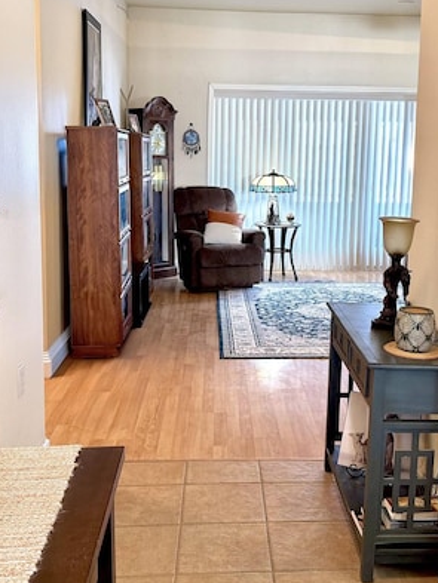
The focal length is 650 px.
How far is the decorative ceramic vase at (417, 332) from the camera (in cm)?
214.8
